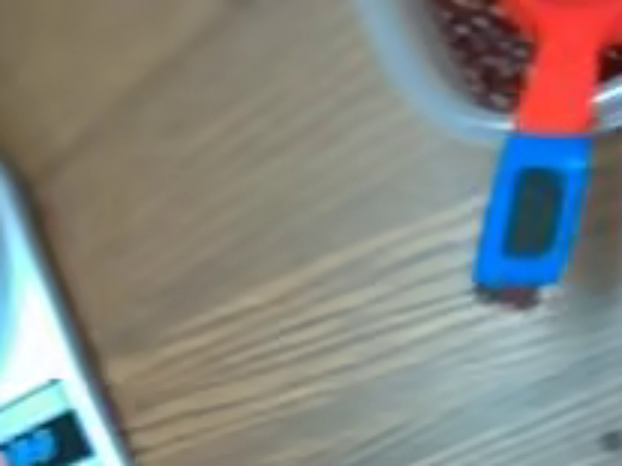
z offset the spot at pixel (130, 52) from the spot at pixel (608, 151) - 7.0 cm.
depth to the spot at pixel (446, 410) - 39.0 cm.
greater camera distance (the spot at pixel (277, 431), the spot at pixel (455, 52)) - The spot at pixel (277, 431).
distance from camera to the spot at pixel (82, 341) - 44.7 cm.
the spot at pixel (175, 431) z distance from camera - 42.8 cm.
